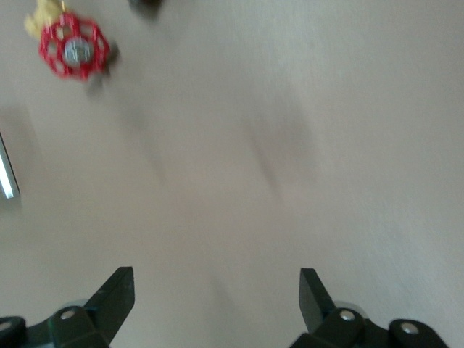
The width across the red handwheel works out to five centimetres.
